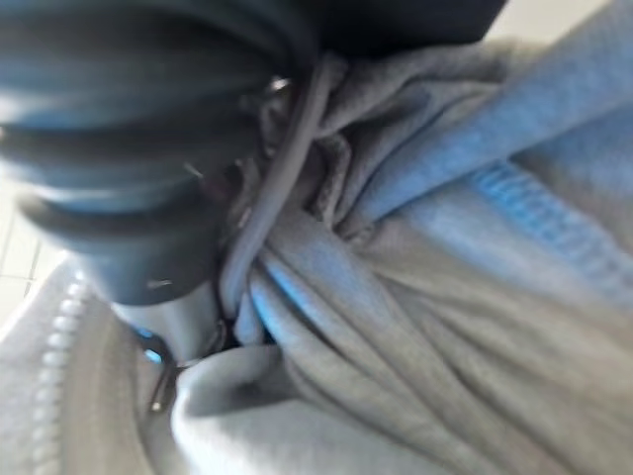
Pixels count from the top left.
### Report the point-to-point distance between the spot at (68, 254) and the spot at (184, 303). Use inches. Digits only.
1.0

### If I'm looking through this camera, how far away is the spot at (26, 417), in inches? Digits only.
2.9

### Is the spot at (68, 254) less than 4 inches from the camera? True or false?
True.

### Please report the distance between the lens and the spot at (77, 403). Use inches. Digits only.
3.1

### The spot at (624, 249) vs the spot at (143, 400): is the first one nearer the camera? True or false?
True.

### What distance separates the spot at (184, 303) from the camera, in inches? Digits only.
2.9

### How far is the spot at (463, 165) from me, looking through this camera, in inches? Digits only.
2.8

